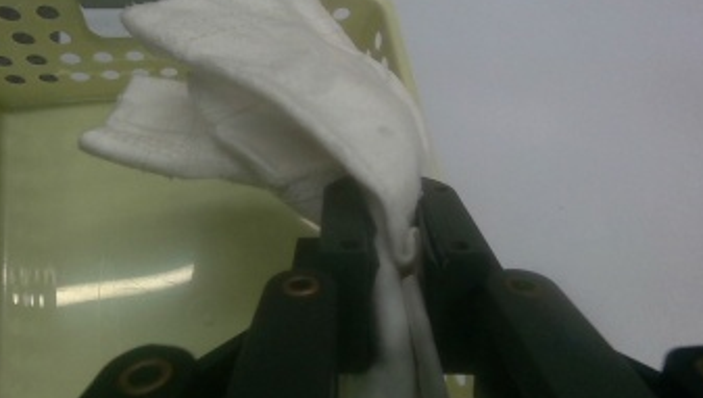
How far does the point at x=284, y=38 lie from the point of view of this shot?
11.5 centimetres.
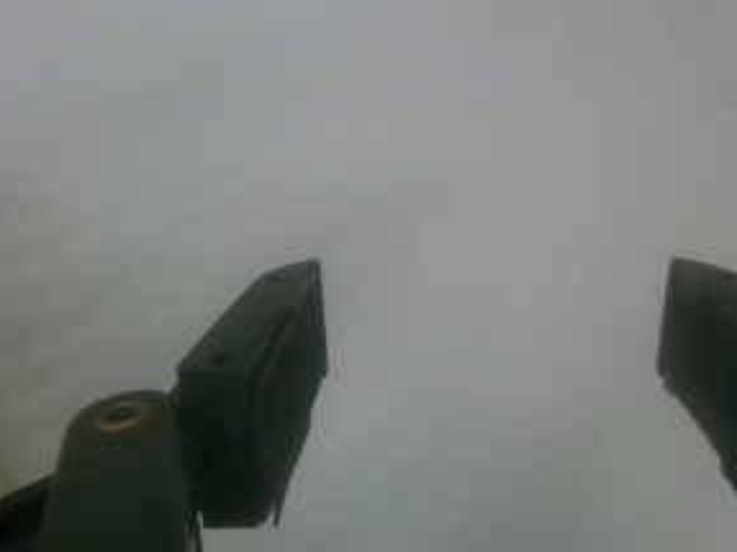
How far does the point at x=494, y=191 lie from the point of view of this shot?
25.0 centimetres.
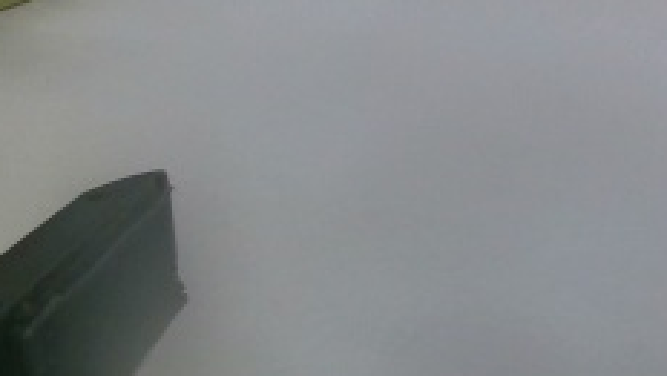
How far does the point at x=392, y=225 lie from the point of view of this shot?
22.4 centimetres.
